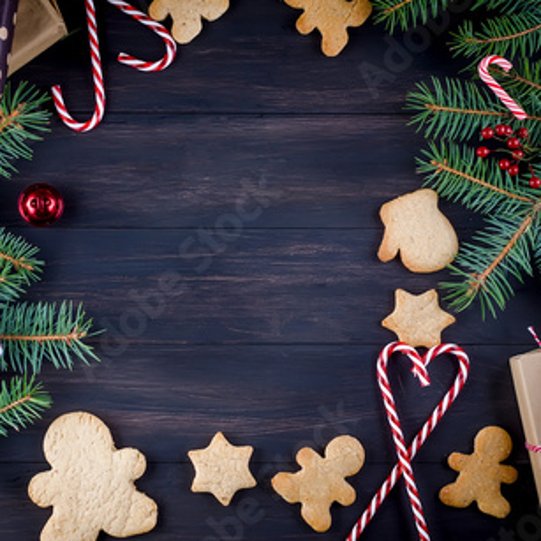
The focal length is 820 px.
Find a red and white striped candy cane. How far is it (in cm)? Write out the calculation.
Pixel: (497, 87)
Opposite edges: (487, 57), (518, 118)
Span in the image = √((518 − 487)² + (118 − 57)²) = 68 px
Actual span ≈ 4.8 cm
Depth = focal length × actual span / span in the image = 820 × 4.8 / 68 = 57.9 cm
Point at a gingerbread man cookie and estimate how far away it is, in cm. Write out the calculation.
Pixel: (88, 487)
Opposite edges: (76, 413), (96, 540)
Span in the image = √((96 − 76)² + (540 − 413)²) = 129 px
Actual span ≈ 9.2 cm
Depth = focal length × actual span / span in the image = 820 × 9.2 / 129 = 58.5 cm
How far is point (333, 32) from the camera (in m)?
0.607
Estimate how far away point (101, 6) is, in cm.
61.2
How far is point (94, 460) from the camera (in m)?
0.588
